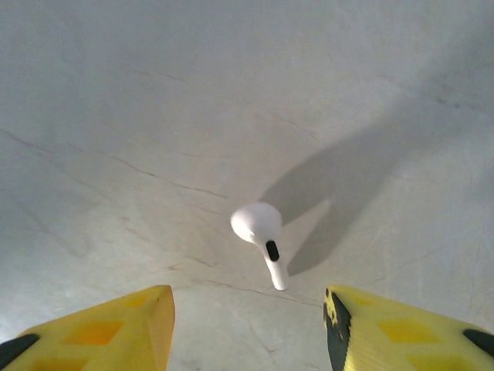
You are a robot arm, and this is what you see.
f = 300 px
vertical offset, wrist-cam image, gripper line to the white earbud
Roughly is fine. Offset is 2 centimetres up.
